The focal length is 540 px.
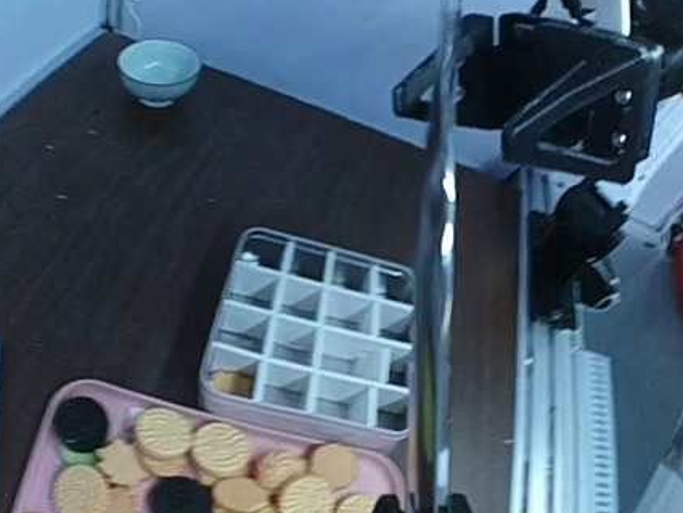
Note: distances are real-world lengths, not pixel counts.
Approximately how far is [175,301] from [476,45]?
0.375 meters

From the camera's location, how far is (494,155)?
794mm

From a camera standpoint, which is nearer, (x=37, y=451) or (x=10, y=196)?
(x=37, y=451)

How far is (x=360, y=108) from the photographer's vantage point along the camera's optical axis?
2.725ft

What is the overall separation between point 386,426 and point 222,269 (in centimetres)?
23.1

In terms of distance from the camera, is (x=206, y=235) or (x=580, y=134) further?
(x=206, y=235)

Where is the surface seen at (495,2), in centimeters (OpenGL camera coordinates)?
(20.1, 34.4, -65.4)

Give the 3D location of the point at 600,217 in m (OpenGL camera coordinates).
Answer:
(0.293, 0.043, -0.564)

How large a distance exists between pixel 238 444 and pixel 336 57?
58.0cm

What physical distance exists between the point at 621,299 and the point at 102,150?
713mm

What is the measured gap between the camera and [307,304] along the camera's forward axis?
0.508 metres

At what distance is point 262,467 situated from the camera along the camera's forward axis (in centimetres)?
41.6

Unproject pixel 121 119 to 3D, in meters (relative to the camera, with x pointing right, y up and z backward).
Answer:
(-0.288, 0.172, -0.649)

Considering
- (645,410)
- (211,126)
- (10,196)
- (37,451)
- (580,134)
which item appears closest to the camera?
(580,134)

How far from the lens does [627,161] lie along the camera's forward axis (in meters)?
0.221

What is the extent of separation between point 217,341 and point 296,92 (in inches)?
20.20

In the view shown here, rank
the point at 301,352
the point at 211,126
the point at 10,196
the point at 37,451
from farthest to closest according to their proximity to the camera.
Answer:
the point at 211,126
the point at 10,196
the point at 301,352
the point at 37,451

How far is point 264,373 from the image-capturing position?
434 mm

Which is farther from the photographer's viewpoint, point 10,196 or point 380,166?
point 380,166

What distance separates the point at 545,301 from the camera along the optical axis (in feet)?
2.079

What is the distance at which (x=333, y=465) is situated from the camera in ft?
1.414

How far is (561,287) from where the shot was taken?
0.650 m

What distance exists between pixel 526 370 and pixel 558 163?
0.411m
